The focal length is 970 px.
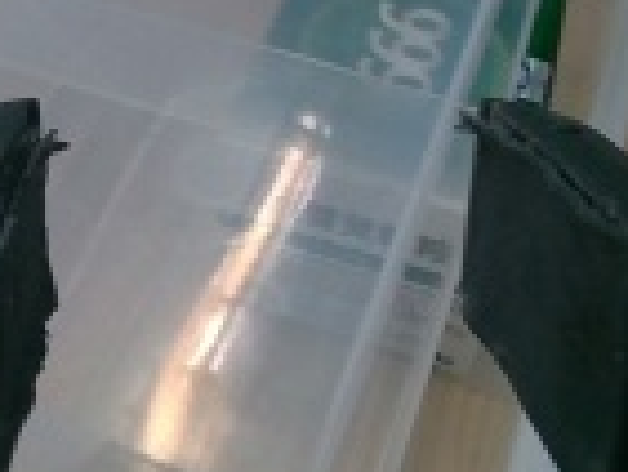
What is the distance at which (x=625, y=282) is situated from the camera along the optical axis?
80 mm

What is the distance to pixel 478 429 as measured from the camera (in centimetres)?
28.8

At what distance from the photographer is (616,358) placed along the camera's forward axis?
8.1 cm

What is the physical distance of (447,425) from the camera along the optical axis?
290 mm

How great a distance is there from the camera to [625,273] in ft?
0.262

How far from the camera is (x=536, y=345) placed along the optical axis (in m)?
0.095

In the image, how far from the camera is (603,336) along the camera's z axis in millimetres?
83

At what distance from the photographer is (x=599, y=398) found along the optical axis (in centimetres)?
8.5
